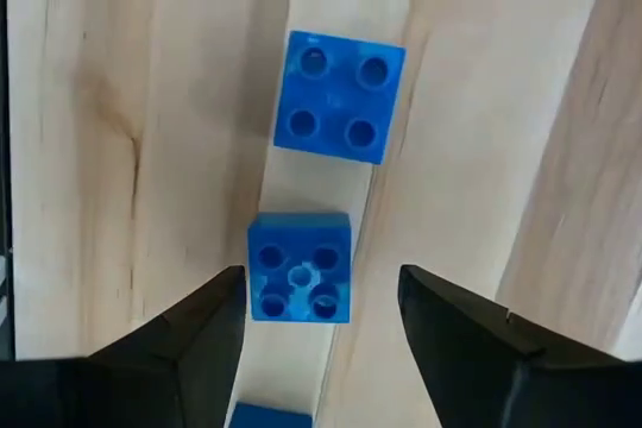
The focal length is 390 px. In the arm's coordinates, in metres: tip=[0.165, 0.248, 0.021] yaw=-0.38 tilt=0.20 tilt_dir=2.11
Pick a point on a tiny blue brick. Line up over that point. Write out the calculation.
Tiny blue brick: at (301, 268)
Where the gripper would land: (330, 271)
Offset right in the image ≈ -0.009 m
Offset up in the image ≈ 0.001 m
Image right, in the arm's axes = (cos(yaw), sin(yaw)) = (cos(-0.38), sin(-0.38)) = (0.929, -0.371)
Image up, in the arm's axes = (-sin(yaw), cos(yaw)) = (0.371, 0.929)
Move = offset right × image right + offset up × image up = -0.009 × (0.929, -0.371) + 0.001 × (0.371, 0.929) = (-0.008, 0.004) m
Target = tip + move = (0.165, 0.248) + (-0.008, 0.004) = (0.157, 0.252) m
Distance to move = √((-0.008)² + 0.004²) = 0.009 m
Lined up before the move (within 0.02 m)? 0.009 < 0.02, so yes
